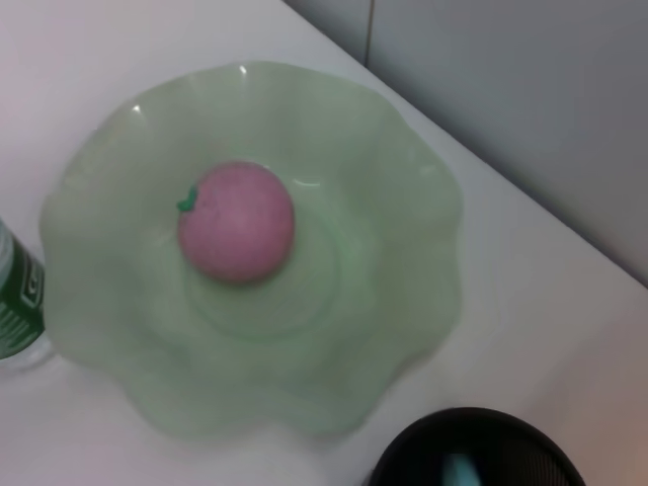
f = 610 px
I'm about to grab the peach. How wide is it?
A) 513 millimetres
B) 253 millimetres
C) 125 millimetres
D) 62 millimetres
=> D
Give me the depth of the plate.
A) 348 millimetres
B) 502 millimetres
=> A
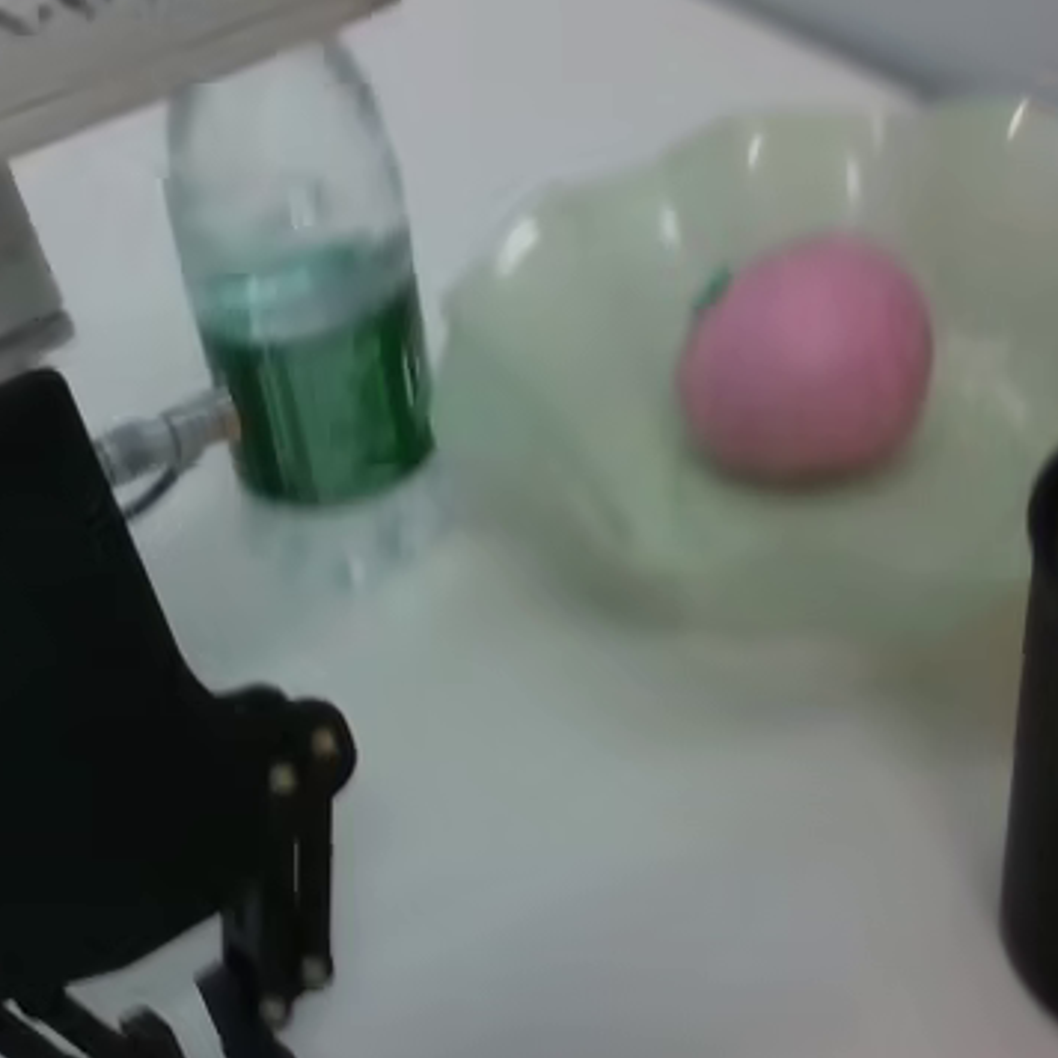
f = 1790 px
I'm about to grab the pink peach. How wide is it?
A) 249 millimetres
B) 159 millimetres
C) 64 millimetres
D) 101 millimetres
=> C
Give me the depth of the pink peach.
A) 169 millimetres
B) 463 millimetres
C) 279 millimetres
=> B
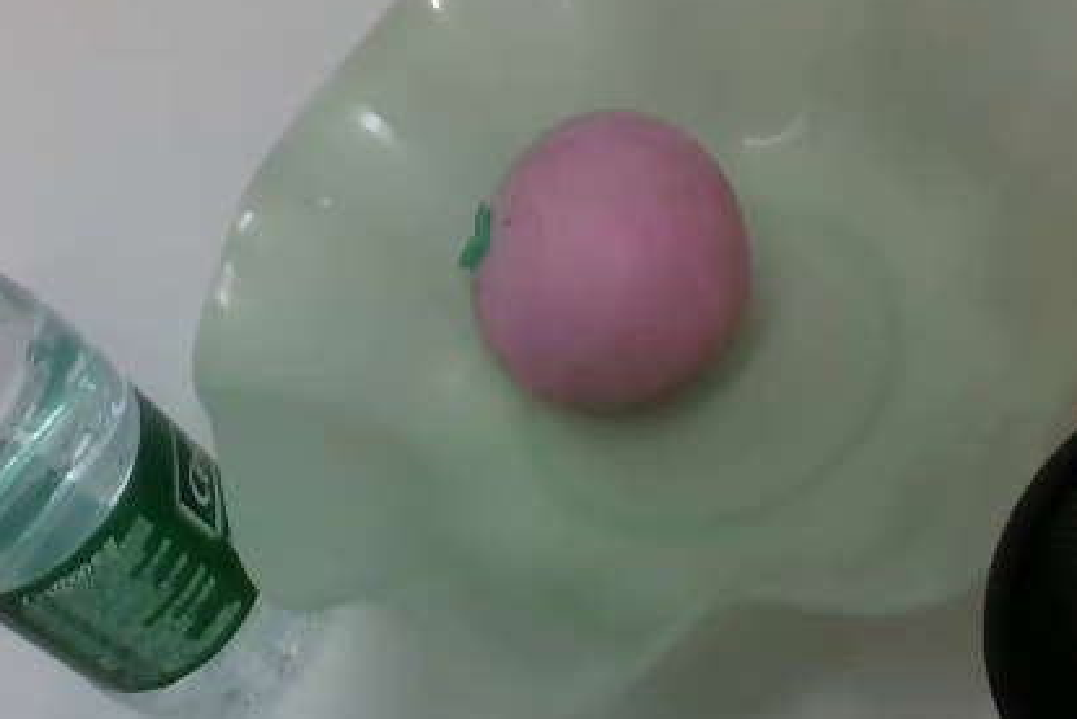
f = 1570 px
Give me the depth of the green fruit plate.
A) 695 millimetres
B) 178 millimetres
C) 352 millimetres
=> C
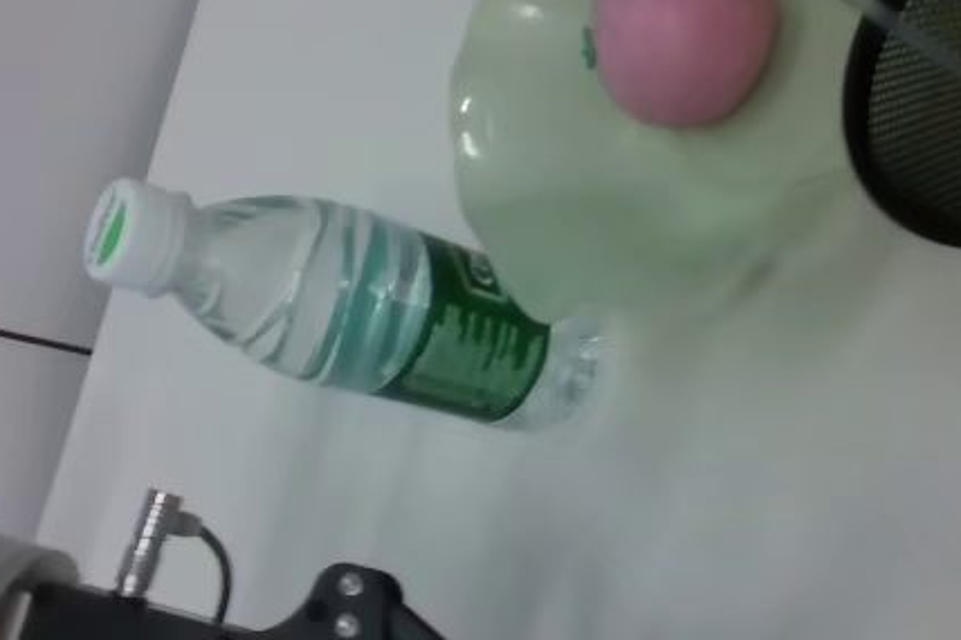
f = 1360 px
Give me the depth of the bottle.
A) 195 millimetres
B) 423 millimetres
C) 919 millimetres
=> B
